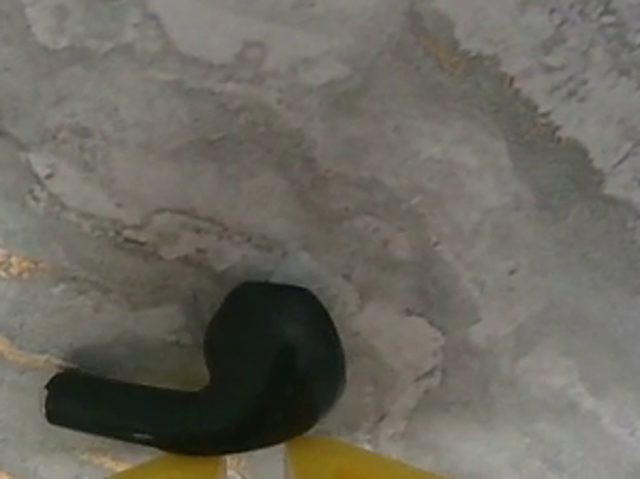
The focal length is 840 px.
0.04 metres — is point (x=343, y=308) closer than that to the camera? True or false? False
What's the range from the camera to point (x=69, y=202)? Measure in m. 0.085 metres
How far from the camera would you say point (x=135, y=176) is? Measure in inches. 3.3 inches
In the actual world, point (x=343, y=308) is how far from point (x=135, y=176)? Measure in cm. 2.8 centimetres
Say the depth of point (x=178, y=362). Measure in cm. 9.6 centimetres
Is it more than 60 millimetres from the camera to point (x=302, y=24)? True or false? True
